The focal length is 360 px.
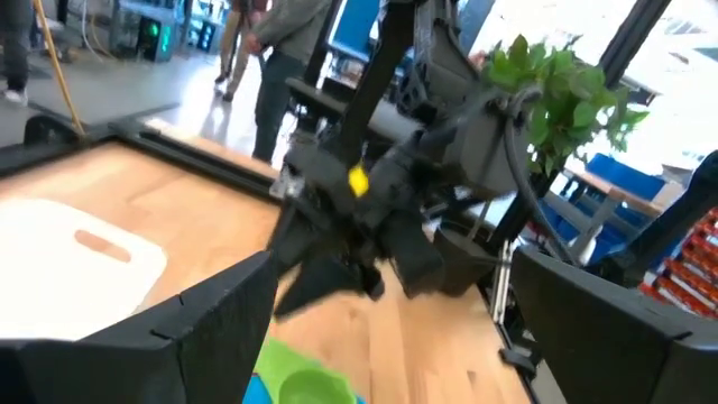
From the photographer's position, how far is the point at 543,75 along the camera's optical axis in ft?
1.527

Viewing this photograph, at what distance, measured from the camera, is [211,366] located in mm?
70

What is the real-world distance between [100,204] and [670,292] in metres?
4.150

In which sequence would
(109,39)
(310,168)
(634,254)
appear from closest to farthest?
(310,168) → (634,254) → (109,39)

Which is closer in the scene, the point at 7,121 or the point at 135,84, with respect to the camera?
the point at 7,121

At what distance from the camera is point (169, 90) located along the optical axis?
372.8 cm

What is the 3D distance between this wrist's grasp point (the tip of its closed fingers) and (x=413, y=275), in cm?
16.9

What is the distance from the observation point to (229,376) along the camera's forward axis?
0.255 ft

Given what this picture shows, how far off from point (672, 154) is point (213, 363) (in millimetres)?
5030

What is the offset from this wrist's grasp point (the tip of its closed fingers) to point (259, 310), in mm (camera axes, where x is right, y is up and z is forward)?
(-37, -8, -16)

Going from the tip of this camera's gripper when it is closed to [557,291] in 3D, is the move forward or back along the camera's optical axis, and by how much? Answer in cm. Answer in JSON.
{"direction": "back", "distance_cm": 2.5}

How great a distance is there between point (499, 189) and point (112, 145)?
0.652 metres

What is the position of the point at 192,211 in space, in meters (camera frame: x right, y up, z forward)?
(-0.259, -0.009, 0.551)

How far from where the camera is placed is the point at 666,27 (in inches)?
151.76

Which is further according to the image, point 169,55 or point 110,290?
point 169,55

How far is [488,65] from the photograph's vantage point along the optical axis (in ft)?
1.628

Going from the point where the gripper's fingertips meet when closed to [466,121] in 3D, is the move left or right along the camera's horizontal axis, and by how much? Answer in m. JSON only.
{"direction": "right", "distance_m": 0.060}

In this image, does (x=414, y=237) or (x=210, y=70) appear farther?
(x=210, y=70)

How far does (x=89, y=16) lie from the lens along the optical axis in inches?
153.96

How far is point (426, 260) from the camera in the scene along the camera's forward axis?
0.902 ft

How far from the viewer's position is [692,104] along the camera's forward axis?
3.876 m

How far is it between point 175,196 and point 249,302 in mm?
549

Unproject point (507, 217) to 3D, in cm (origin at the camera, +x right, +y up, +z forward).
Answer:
(27.5, -2.2, 68.7)

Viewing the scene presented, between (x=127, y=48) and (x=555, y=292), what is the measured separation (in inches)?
209.41

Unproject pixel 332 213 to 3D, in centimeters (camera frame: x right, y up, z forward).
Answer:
(-2.1, -0.6, 25.2)

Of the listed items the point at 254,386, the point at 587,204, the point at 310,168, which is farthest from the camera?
the point at 587,204

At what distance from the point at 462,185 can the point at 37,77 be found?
12.129ft
